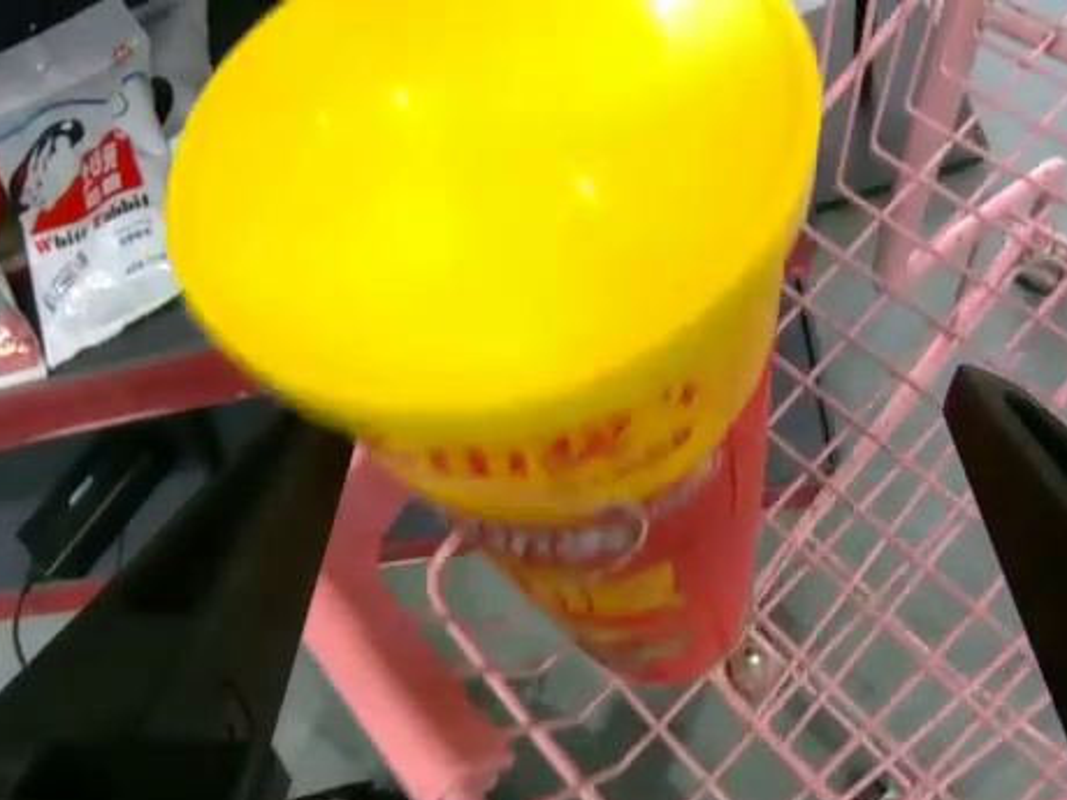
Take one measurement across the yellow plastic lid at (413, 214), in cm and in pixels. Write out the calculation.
True span: about 6.0 cm
Edge pixels: (168, 214), (799, 214)
Apparent span = 799 - 168 = 631 px
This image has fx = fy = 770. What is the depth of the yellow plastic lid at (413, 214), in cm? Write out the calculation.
Distance from the camera = focal length * true span / apparent span = 770 * 6.0 / 631 = 7.3 cm
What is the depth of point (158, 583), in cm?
8.1
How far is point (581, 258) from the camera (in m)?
0.07
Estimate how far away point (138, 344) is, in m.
0.51
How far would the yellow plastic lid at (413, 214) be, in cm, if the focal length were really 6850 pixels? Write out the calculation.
Distance from the camera = focal length * true span / apparent span = 6850 * 6.0 / 631 = 65.1 cm
